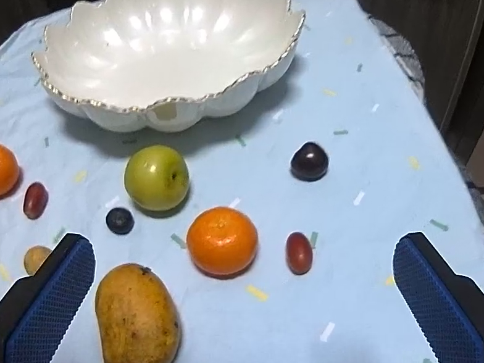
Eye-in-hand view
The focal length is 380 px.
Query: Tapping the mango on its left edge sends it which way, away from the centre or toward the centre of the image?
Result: toward the centre
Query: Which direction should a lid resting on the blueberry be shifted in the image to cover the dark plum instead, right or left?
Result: right
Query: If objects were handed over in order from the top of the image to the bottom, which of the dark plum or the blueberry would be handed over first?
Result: the dark plum
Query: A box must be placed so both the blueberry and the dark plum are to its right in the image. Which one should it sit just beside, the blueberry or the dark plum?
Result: the blueberry
